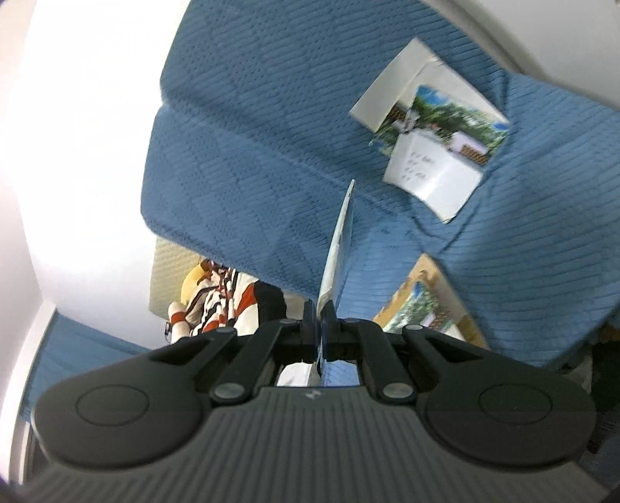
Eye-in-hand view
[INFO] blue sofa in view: Yes
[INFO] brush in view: No
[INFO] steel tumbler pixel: Not in view
